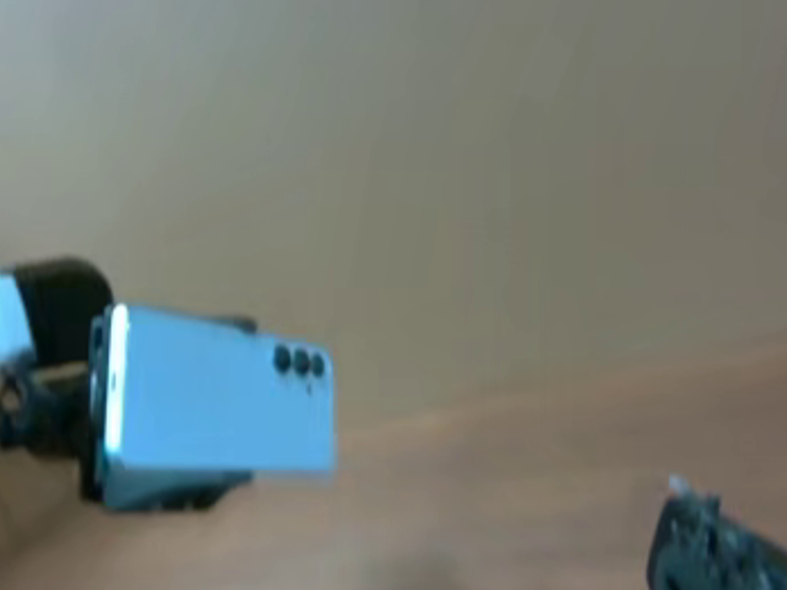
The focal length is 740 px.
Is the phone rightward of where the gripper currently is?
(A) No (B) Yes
A
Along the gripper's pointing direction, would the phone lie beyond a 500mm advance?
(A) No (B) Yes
A
